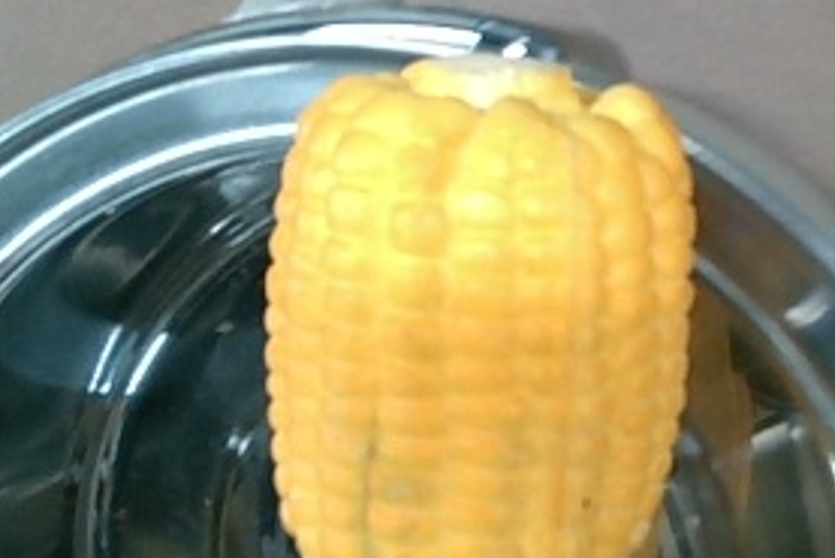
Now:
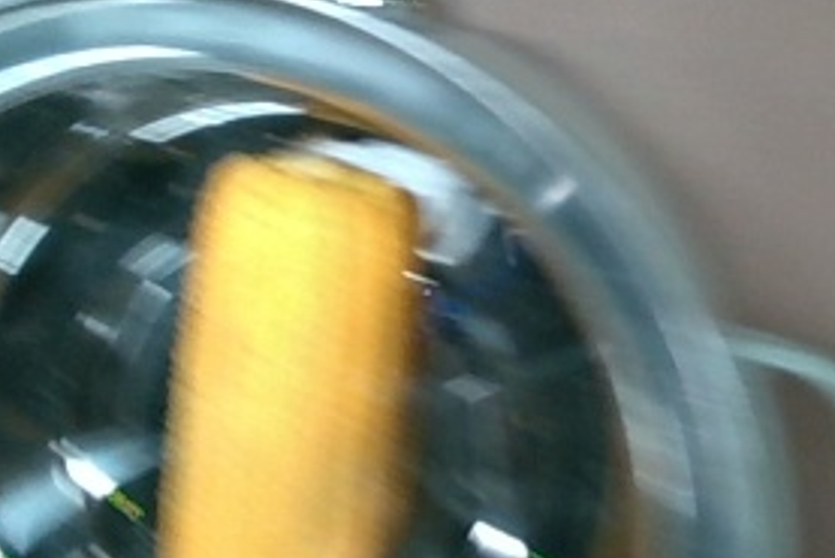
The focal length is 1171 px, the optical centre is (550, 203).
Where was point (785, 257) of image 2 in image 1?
out of view
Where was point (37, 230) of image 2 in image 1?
[166, 341]
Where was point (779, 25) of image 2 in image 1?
out of view
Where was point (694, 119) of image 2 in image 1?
out of view
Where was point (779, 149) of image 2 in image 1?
out of view
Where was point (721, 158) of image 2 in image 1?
out of view
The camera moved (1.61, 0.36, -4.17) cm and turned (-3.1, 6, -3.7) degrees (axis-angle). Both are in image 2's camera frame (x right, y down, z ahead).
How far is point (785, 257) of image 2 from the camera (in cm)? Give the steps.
In image 1: out of view, so can't triangulate
Depth ≈ 35.4 cm
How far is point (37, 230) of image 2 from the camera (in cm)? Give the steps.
In image 1: (166, 341)
Lens distortion: small
With the camera's turn undone = (166, 341) rotated by (3.1, -6, 3.7) degrees = (20, 251)
Parallax in y = 251 - 230 = 21 px
Pixels from centre = 251 - 203 = 48 px
Depth = (focal length * move down - pixels from centre * move ahead) / parallax = (1171 * 0.36 - 48 * (-4.17)) / 21 = (421.56 - (-200.16)) / 21 = 621.72 / 21 = 29.6 cm
